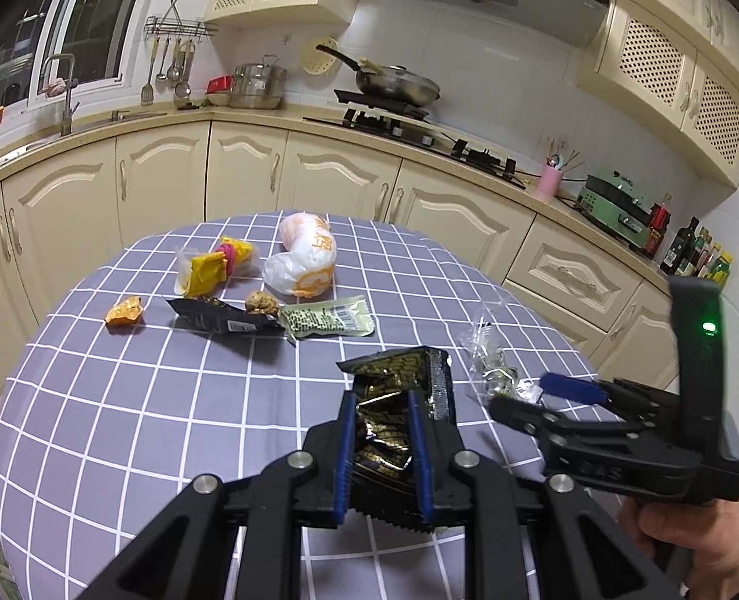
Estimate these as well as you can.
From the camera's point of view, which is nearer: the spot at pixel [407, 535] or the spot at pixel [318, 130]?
the spot at pixel [407, 535]
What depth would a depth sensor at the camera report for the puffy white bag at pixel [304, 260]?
approximately 25.2 centimeters
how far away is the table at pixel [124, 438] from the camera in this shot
approximately 12.6 centimeters
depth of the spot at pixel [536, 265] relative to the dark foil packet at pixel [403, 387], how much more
approximately 68.3 centimeters
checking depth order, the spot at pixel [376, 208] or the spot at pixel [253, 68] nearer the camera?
the spot at pixel [376, 208]
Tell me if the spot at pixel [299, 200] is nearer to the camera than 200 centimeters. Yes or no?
yes
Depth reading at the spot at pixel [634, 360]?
approximately 76.7 centimeters
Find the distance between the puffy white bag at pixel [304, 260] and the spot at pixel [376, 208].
approximately 71.8 centimeters
